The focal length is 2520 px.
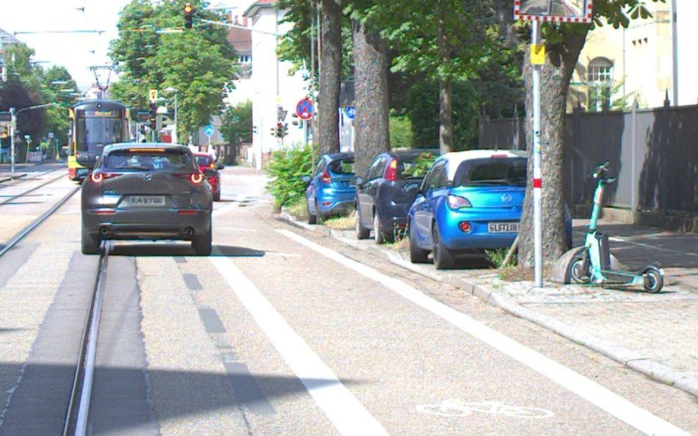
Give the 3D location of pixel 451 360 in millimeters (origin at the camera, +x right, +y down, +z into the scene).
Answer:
(746, 1036, 18422)

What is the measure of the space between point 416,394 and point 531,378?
63.3 inches

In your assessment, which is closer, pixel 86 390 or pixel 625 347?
pixel 86 390

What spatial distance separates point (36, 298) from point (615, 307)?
220 inches

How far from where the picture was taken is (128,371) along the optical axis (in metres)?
16.8

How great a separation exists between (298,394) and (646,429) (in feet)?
7.79

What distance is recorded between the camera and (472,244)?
31128mm

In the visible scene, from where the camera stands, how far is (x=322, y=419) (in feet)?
46.3

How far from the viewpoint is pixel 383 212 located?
41556 millimetres

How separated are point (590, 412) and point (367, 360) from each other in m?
3.29

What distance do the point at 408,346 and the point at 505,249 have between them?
12.1 m

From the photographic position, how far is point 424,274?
30319 millimetres

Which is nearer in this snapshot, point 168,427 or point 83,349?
point 168,427

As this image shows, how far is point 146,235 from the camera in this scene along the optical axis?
3379 centimetres

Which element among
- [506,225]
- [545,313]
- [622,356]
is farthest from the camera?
[506,225]

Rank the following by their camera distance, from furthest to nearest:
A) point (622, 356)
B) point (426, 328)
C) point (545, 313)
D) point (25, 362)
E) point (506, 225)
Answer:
point (506, 225)
point (545, 313)
point (426, 328)
point (622, 356)
point (25, 362)

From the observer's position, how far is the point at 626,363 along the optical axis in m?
18.8

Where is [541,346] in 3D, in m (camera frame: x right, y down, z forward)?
(1.51, 1.00, 19.86)

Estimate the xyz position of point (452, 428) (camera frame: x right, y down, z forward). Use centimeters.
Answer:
(57, 116, 1402)

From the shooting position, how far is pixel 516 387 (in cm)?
1655

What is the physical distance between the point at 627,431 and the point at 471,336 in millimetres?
6410

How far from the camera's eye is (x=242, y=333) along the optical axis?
66.7 ft

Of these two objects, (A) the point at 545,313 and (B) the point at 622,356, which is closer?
(B) the point at 622,356
